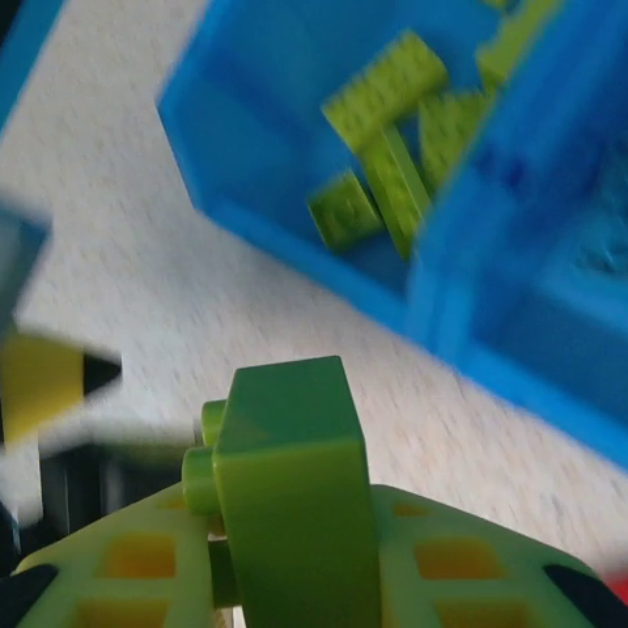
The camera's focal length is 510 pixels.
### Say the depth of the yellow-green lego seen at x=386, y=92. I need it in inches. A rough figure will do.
About 11 in.

